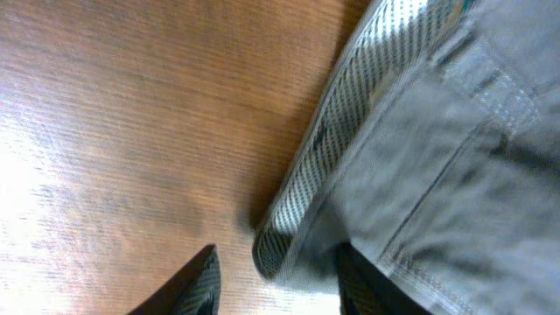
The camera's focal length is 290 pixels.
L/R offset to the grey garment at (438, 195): 5.8 cm to the right
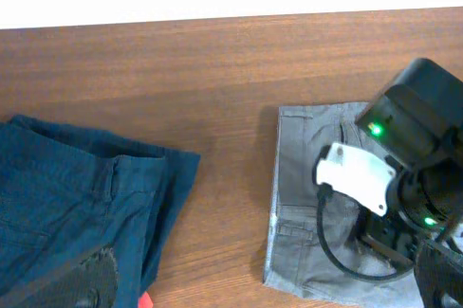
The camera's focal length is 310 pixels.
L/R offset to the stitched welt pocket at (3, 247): 25.1 cm to the left
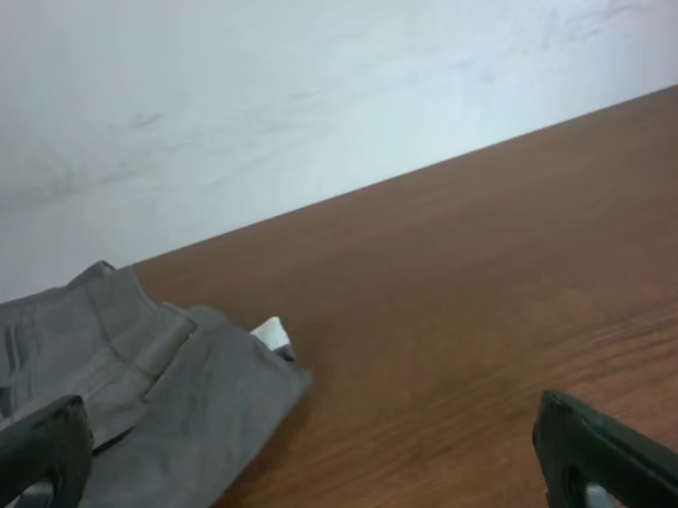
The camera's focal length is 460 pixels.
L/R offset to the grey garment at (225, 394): 5.6 cm to the left
